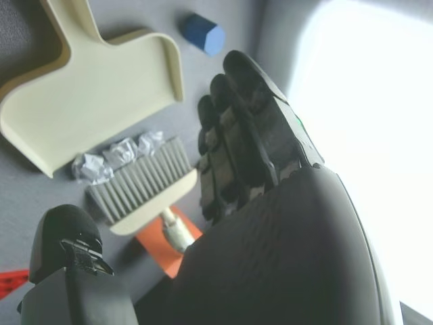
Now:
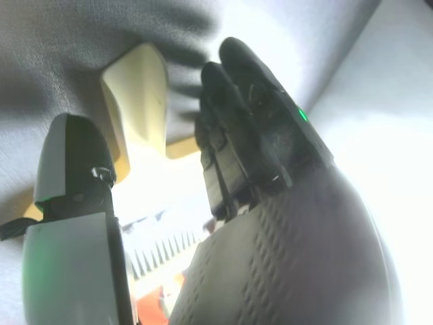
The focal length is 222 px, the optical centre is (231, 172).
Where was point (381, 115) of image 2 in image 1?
out of view
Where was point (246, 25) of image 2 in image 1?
out of view
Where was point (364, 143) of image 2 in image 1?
[314, 28]
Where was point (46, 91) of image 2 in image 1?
out of view
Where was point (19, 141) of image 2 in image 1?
out of view
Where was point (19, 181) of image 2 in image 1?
out of view
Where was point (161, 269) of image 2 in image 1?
[156, 199]
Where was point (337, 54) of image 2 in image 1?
out of view
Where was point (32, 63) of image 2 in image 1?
out of view
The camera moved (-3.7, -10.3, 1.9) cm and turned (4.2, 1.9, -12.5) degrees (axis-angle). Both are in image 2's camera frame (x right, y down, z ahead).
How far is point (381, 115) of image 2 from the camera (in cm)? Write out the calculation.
In image 1: out of view, so can't triangulate
Depth ~ 26.3 cm
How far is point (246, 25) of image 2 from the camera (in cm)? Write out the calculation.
In image 1: out of view, so can't triangulate
Depth ~ 15.0 cm
